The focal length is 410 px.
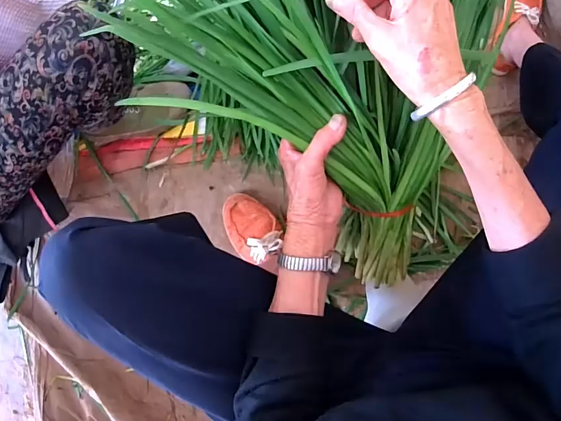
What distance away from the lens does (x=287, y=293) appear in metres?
0.400

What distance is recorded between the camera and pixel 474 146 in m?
0.258

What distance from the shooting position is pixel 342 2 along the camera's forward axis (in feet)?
0.905

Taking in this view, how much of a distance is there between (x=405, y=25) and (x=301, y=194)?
0.635 ft

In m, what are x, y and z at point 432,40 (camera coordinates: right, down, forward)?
(0.104, -0.113, 0.244)

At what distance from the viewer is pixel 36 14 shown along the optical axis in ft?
1.433

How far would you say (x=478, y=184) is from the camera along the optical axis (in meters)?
0.279

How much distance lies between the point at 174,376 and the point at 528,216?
1.118 ft

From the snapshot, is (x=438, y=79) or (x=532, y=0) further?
(x=532, y=0)

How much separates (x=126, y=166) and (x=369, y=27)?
63.1 cm

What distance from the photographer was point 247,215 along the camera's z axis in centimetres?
72.7

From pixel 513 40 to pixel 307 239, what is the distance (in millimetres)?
548

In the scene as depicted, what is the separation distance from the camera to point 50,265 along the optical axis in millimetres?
318

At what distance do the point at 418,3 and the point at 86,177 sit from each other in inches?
29.29

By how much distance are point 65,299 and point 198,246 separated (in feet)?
0.457

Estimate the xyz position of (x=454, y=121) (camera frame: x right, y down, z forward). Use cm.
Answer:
(12.0, -5.9, 25.6)

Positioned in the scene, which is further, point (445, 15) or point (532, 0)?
point (532, 0)

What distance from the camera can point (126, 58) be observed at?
0.395 m

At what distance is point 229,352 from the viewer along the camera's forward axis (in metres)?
0.381

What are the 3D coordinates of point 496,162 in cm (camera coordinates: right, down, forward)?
(15.5, -3.1, 26.0)
